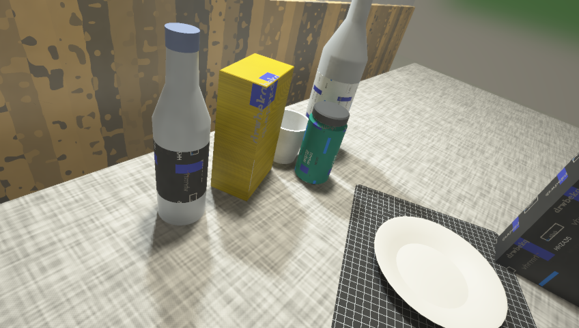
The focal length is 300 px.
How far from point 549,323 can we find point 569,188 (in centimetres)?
17.5

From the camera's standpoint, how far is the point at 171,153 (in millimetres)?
315

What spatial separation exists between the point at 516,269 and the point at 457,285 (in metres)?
0.118

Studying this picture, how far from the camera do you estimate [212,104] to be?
2.200 feet

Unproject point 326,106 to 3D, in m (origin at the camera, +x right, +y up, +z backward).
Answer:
(0.056, 0.086, -0.451)

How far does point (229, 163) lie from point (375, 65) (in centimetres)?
108.3

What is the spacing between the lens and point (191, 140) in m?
0.311

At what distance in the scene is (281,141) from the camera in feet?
1.632

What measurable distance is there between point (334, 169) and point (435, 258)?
218mm

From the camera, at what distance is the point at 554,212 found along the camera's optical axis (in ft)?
1.249

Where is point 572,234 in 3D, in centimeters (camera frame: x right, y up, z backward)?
(35.8, -8.9, -38.0)

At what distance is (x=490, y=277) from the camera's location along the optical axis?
39.8 centimetres

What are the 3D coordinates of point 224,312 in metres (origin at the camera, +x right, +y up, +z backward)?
(-0.067, -0.152, -0.307)

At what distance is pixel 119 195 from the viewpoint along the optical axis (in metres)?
0.398

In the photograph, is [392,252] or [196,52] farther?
[392,252]

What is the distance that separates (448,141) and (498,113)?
427mm

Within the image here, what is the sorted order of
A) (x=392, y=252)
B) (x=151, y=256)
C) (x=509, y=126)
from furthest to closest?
(x=509, y=126)
(x=392, y=252)
(x=151, y=256)

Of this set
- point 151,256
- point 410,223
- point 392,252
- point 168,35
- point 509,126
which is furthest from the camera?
point 509,126

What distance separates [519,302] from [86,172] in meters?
0.693

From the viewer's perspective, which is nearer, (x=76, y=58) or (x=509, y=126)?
(x=76, y=58)

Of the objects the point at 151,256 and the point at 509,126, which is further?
the point at 509,126

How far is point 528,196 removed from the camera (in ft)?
2.049

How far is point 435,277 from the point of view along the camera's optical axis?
39.5 cm
